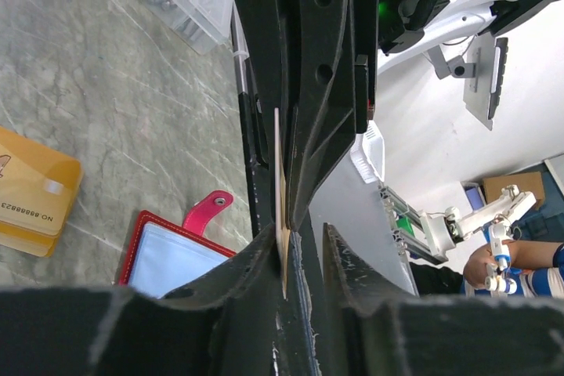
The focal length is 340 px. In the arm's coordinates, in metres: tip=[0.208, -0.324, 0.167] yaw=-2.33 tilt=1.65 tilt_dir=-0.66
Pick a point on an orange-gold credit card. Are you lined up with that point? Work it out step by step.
Orange-gold credit card: at (32, 172)
Spot straight below the gripper: (111, 321)
Gap right in the picture ~ -0.088 m
Gap up in the picture ~ 0.056 m
Picture right, in the arm's axes = (cos(yaw), sin(yaw)) = (cos(-2.33), sin(-2.33)) = (-0.688, -0.725)
Picture up, in the arm's axes = (-sin(yaw), cos(yaw)) = (0.725, -0.688)
Move = gap right * picture right + gap up * picture up = -0.088 * (-0.688, -0.725) + 0.056 * (0.725, -0.688) = (0.101, 0.025) m
Target = tip + move = (0.208, -0.324) + (0.101, 0.025) = (0.309, -0.299) m
Distance to move = sqrt(0.101**2 + 0.025**2) = 0.104 m
Lined up (within 0.02 m)? 0.104 >= 0.02, so no
